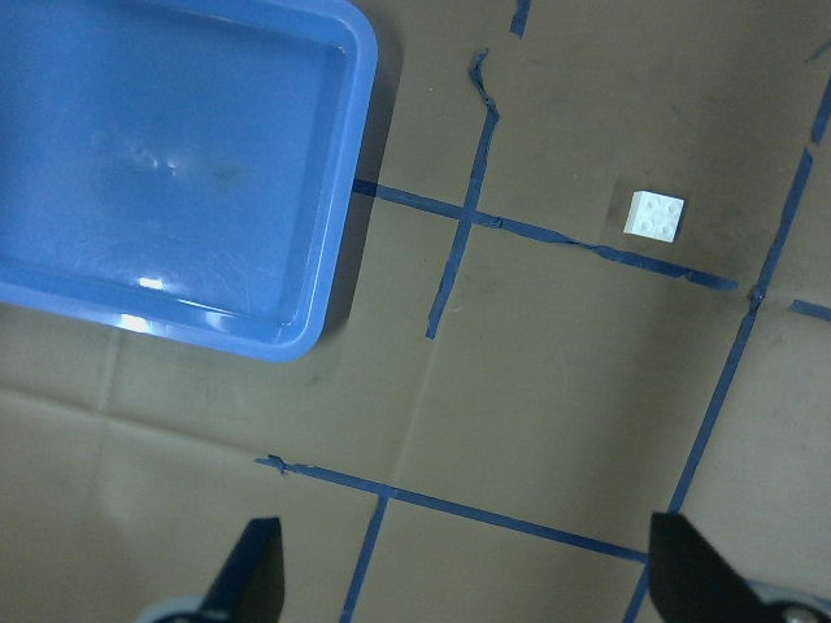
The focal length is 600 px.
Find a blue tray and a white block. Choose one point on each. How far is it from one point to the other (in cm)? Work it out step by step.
Blue tray: at (179, 135), depth ≈ 45.8 cm
White block: at (653, 213), depth ≈ 44.1 cm
Gap across the image ≈ 35.8 cm
Depth gap = 45.8 − 44.1 = 1.7 cm
Straight-line distance = √(gap across the image² + depth gap²) = √(35.8² + 1.7²) = 35.8 cm
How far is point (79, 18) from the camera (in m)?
0.44
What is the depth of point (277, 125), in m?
0.46
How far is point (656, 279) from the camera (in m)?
0.47
